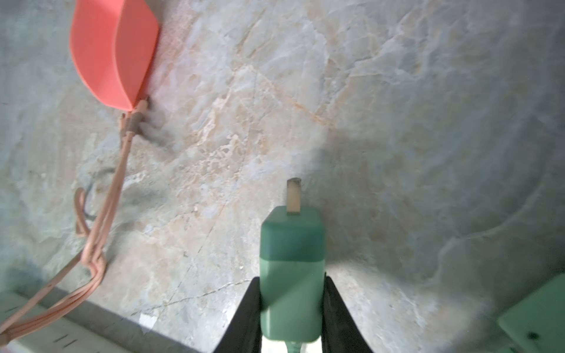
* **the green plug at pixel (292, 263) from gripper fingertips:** 2.9 cm
